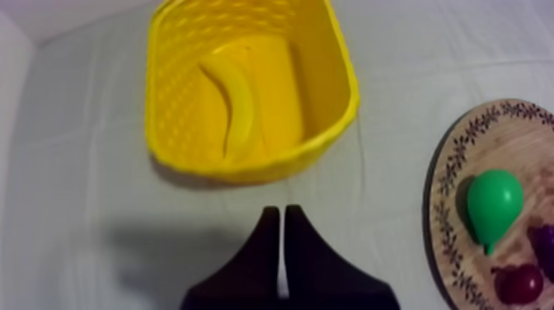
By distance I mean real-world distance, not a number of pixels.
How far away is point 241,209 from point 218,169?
4.66 inches

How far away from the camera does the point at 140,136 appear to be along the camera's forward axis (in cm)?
39.6

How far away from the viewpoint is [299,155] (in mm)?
251

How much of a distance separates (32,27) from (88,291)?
508mm

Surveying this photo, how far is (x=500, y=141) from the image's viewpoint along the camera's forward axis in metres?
0.347

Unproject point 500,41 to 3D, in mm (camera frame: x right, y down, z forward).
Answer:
(369, -191, 403)

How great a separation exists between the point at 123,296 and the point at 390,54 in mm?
471

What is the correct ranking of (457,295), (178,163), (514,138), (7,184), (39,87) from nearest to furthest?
(178,163) < (457,295) < (514,138) < (7,184) < (39,87)

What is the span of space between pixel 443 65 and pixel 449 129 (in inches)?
3.97

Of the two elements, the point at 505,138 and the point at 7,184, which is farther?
the point at 7,184

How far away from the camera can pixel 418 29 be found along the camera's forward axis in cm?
41.7

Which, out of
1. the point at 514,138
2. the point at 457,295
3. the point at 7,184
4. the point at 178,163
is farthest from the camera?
the point at 7,184

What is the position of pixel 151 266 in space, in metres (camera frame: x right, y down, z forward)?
(-0.148, 0.129, 0.339)

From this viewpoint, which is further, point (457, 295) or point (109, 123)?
point (109, 123)

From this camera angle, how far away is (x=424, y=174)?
13.81 inches

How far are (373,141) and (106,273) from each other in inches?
14.51

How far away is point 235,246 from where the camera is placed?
0.342 metres

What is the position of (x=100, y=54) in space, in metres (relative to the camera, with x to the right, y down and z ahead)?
(-0.292, -0.172, 0.450)

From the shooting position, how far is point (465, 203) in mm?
327

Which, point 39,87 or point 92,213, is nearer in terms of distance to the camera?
point 92,213

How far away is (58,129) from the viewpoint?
1.362 feet

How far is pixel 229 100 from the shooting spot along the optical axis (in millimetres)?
391

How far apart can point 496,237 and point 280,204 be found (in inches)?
10.09
